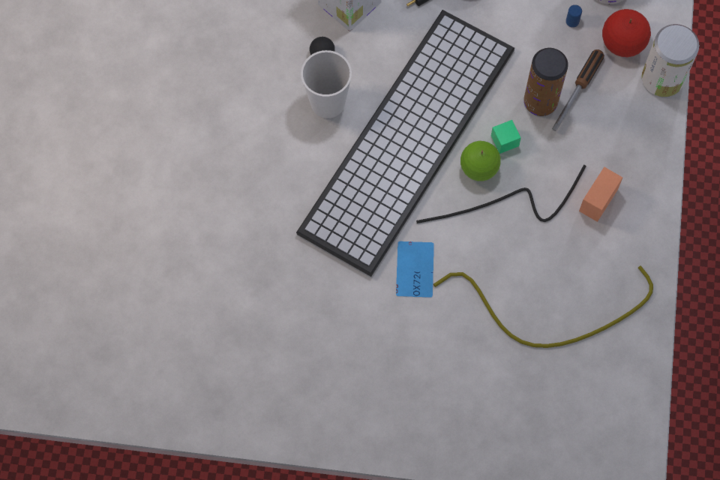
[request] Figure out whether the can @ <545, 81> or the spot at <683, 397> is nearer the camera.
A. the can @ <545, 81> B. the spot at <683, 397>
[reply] A
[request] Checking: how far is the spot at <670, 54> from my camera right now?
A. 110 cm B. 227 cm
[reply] B
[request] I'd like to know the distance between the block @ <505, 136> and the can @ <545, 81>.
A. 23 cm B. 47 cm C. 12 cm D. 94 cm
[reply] C
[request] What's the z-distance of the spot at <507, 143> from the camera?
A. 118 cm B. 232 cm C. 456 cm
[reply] B
